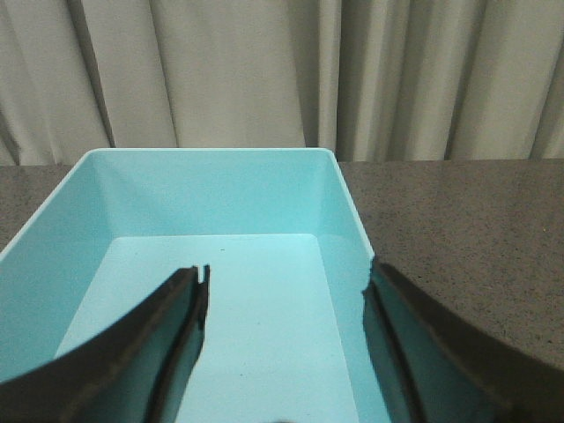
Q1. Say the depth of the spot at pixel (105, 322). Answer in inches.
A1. 14.2 inches

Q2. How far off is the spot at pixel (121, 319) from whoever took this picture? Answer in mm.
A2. 86 millimeters

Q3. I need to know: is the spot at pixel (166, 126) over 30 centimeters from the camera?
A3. yes

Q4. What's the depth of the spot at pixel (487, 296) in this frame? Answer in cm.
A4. 40.0 centimeters

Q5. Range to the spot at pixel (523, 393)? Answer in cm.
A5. 6.1 centimeters

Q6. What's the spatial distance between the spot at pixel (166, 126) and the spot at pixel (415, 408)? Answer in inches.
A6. 22.3 inches

